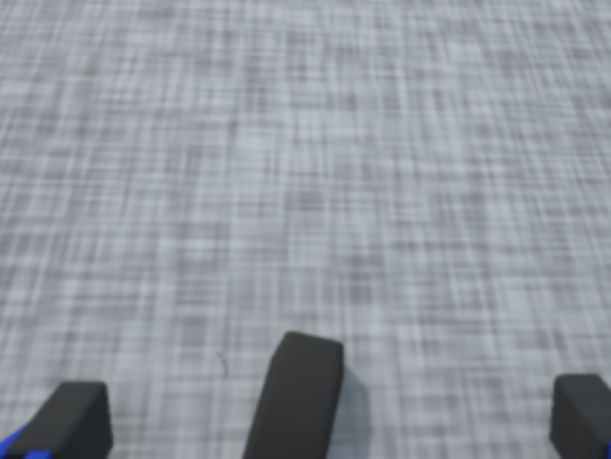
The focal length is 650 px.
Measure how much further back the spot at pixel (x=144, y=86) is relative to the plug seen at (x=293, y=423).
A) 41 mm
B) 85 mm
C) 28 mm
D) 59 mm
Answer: D)
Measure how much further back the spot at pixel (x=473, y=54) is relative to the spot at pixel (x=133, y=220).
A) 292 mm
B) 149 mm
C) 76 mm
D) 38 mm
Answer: D)
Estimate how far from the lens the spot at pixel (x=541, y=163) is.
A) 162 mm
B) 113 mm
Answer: A)
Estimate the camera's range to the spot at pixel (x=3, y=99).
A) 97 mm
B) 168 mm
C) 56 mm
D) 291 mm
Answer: B)
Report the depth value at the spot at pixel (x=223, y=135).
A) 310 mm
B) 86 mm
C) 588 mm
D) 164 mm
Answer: D)
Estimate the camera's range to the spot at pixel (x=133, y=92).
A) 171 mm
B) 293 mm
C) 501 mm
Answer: A)
